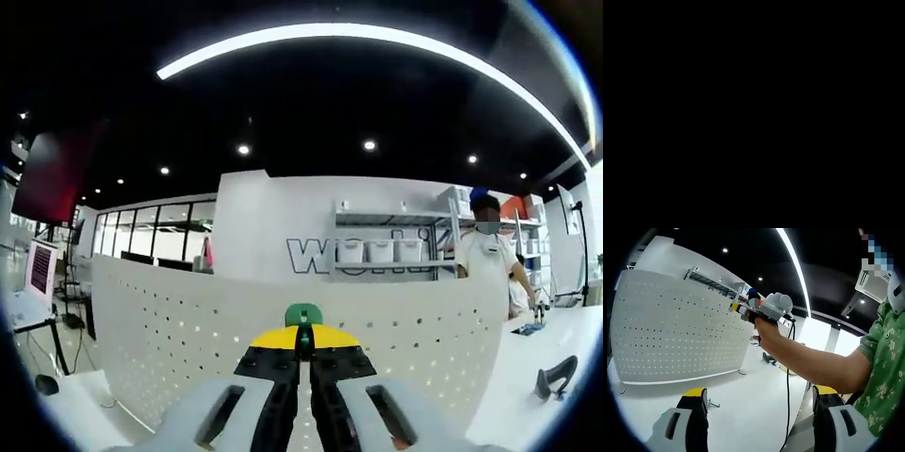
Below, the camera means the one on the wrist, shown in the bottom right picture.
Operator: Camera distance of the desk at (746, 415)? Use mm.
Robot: 279
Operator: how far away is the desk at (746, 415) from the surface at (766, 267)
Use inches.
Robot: 130.7
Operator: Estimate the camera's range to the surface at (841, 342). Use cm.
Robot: 404.0
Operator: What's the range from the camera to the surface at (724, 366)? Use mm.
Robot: 488
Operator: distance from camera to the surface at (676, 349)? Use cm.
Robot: 25.2
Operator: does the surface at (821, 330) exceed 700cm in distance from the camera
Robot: No
